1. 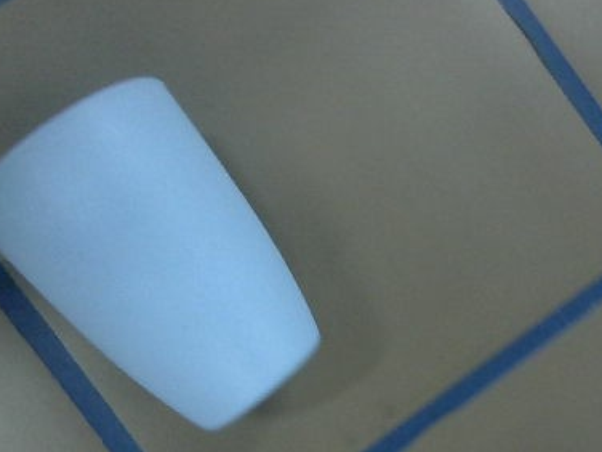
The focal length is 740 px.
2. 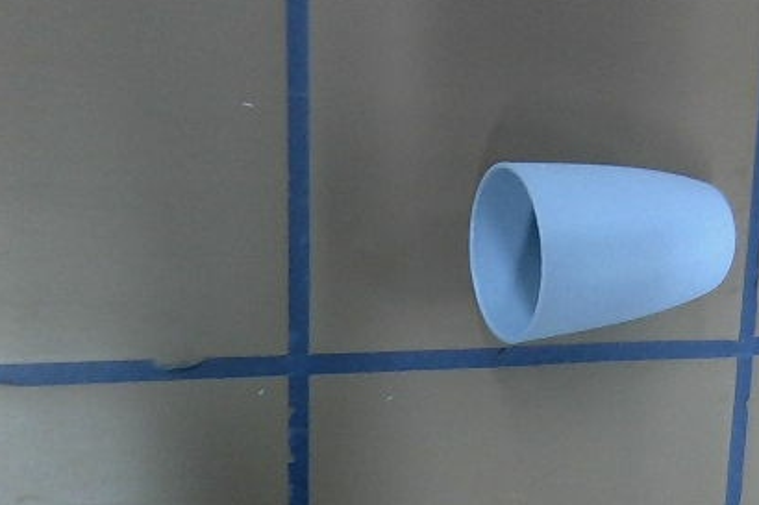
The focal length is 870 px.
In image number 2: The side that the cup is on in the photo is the right.
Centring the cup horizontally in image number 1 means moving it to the right.
